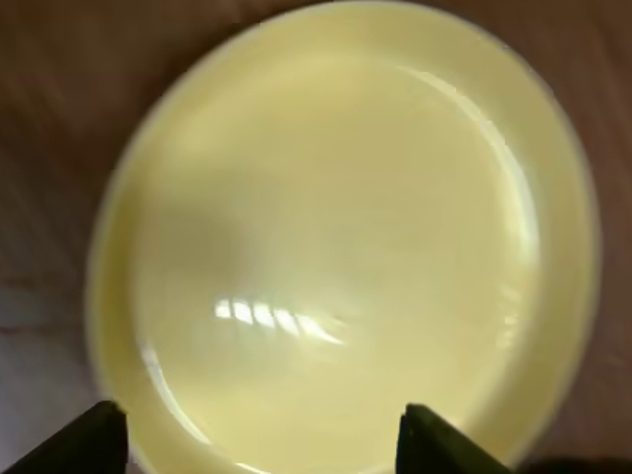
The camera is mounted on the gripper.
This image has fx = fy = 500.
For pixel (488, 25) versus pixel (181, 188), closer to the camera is pixel (181, 188).
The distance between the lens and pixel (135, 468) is 172 mm.
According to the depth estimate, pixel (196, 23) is 161 mm from the camera.
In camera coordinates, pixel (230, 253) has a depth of 172 mm.
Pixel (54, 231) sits 152 mm from the camera.
